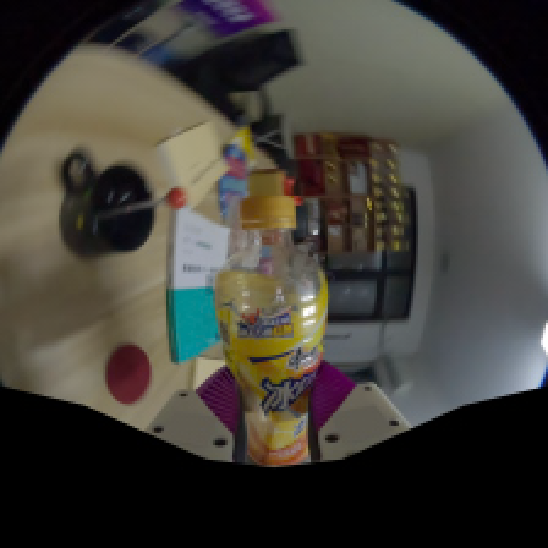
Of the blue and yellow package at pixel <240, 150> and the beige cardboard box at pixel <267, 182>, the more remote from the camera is the beige cardboard box.
